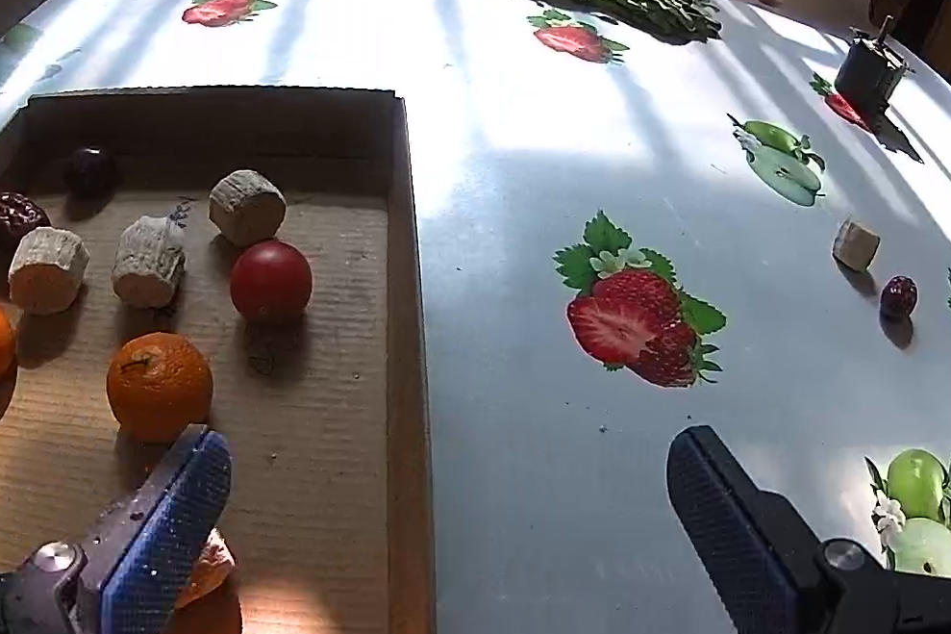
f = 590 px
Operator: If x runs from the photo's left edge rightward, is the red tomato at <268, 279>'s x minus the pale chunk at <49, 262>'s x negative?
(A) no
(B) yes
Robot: A
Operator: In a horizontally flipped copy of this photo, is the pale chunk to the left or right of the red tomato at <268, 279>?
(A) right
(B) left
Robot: A
